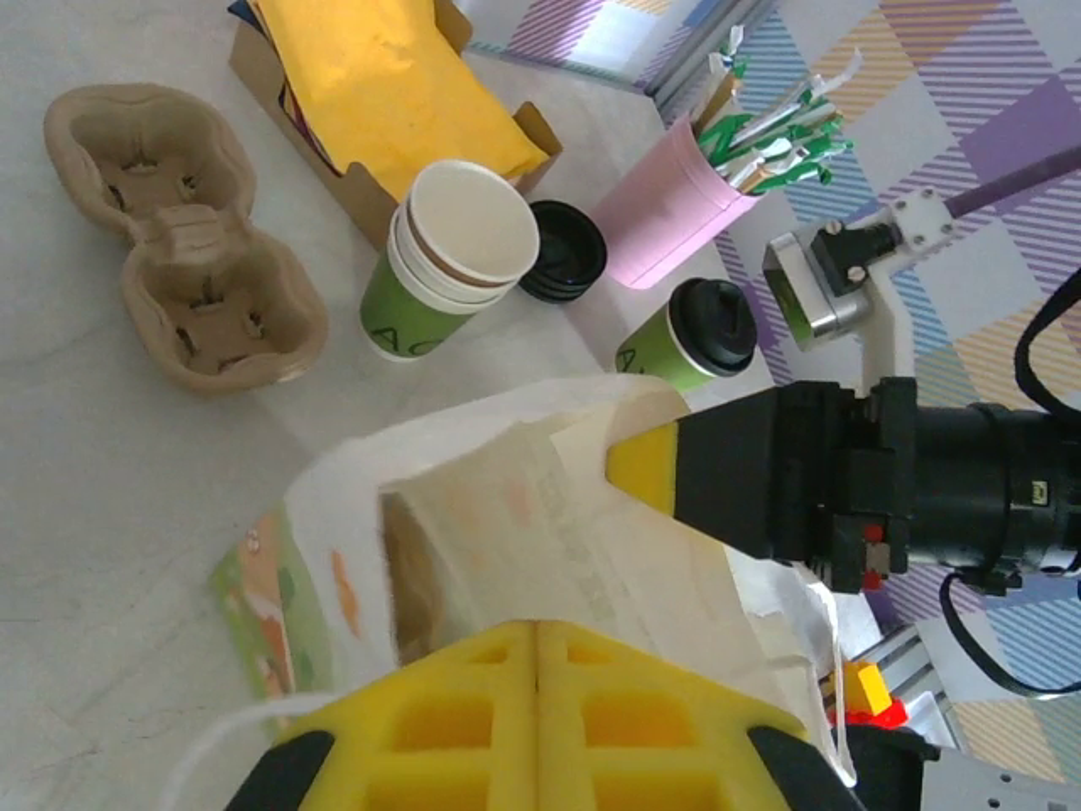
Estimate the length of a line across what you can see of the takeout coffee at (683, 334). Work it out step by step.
Physical size: about 7.7 cm
Edge pixels: (659, 311), (727, 377)
Size in the image = sqrt((727 - 659)^2 + (377 - 311)^2) = 95 px
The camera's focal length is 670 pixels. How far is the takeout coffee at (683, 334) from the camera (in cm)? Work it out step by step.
Distance = focal length * physical size / size in the image = 670 * 7.7 / 95 = 54.3 cm
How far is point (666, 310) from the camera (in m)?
0.548
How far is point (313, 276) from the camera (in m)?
0.496
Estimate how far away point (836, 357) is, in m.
0.767
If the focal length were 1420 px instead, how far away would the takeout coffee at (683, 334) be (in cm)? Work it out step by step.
Distance = focal length * physical size / size in the image = 1420 * 7.7 / 95 = 115.1 cm
